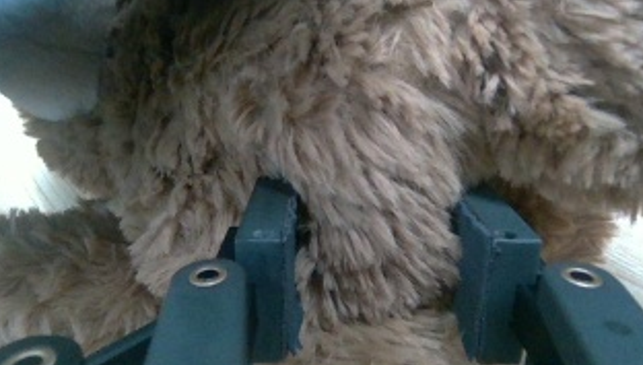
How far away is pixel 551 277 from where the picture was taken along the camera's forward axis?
0.07 meters

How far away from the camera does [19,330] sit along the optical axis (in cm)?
10.9

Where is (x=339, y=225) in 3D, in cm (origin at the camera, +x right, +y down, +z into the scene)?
(0.3, 0.8, 8.5)

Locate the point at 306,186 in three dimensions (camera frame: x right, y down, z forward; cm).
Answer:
(-0.3, 0.1, 8.4)

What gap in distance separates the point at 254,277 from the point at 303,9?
0.05 m

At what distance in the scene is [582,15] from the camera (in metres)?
0.07

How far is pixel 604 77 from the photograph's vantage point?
7.2 cm

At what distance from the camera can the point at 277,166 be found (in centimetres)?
8.6

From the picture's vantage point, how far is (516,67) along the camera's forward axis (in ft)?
0.25

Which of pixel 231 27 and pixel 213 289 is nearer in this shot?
pixel 213 289

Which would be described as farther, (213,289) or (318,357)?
(318,357)

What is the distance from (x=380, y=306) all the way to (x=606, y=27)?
6.2 cm

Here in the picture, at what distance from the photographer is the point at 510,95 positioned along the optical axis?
0.08 metres

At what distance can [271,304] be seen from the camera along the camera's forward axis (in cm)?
7.4

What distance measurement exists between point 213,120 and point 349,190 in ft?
0.10

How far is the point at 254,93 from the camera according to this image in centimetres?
8.5

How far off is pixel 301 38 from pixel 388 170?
0.03 metres

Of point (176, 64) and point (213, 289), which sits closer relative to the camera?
point (213, 289)

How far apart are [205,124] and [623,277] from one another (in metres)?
0.14

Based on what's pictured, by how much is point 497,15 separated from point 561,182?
33 millimetres

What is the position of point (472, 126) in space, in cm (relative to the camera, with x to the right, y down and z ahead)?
(2.8, -1.0, 8.2)
